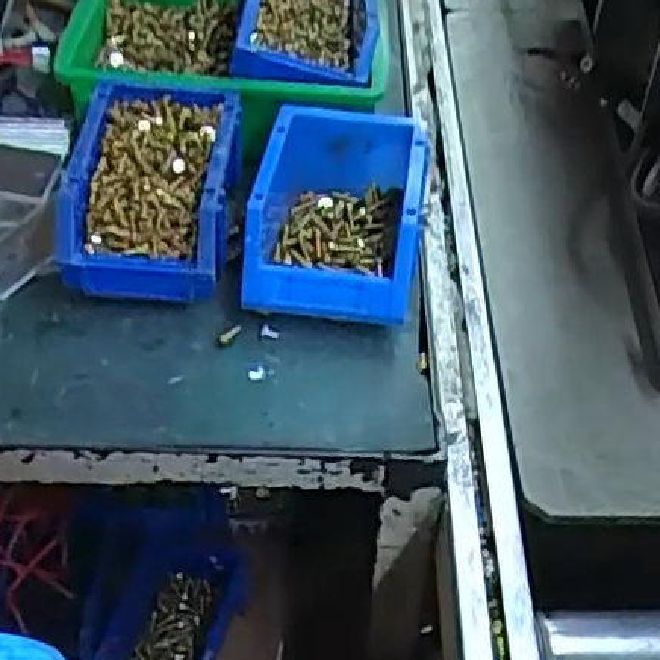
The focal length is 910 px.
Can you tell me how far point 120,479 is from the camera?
549 mm

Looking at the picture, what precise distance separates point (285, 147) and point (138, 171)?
0.105 meters

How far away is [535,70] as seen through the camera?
0.895 m

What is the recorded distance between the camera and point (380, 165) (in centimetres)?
65.9

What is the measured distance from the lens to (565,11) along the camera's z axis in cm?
98.4

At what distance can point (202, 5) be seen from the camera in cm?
76.2

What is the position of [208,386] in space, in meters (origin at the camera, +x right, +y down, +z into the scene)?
(-0.076, 0.036, 0.573)

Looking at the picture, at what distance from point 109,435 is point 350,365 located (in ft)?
0.516

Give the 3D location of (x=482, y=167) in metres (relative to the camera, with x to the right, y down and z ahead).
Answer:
(0.130, -0.139, 0.780)

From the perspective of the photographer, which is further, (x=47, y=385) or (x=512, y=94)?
(x=512, y=94)

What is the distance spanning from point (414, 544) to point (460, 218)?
0.264m

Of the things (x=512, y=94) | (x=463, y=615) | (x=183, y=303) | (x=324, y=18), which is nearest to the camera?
(x=463, y=615)

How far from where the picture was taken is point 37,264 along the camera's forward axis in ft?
2.041

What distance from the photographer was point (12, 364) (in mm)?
581

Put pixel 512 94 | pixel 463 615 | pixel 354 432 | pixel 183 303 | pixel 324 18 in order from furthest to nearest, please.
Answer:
1. pixel 512 94
2. pixel 324 18
3. pixel 183 303
4. pixel 354 432
5. pixel 463 615

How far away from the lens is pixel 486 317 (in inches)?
25.91

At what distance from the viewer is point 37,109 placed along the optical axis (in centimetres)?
74.0

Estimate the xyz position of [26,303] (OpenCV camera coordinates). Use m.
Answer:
(-0.202, -0.018, 0.611)

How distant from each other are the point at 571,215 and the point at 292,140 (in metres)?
0.242

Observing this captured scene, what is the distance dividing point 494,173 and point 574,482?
1.050 ft

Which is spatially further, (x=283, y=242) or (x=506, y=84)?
(x=506, y=84)

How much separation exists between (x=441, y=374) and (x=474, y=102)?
0.331 metres

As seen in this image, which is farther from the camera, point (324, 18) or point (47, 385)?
point (324, 18)
